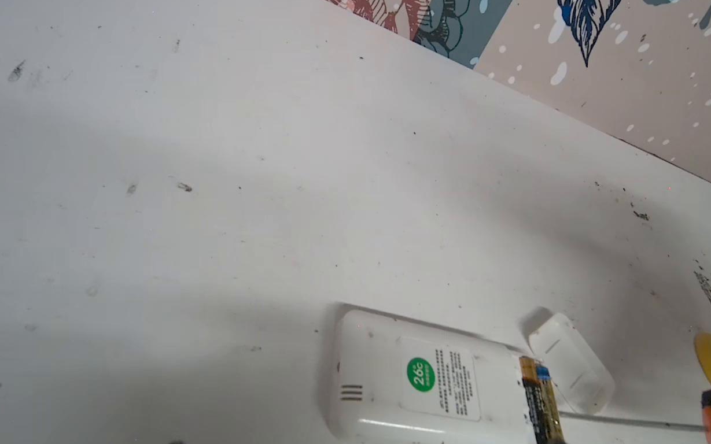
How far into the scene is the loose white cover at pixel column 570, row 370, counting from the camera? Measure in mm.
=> 245 mm
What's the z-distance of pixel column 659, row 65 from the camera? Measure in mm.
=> 505 mm
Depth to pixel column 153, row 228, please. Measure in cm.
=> 18.6 cm
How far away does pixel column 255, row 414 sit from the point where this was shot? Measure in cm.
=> 15.9 cm
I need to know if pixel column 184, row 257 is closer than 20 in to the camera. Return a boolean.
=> True
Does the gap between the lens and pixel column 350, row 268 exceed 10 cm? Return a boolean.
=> True
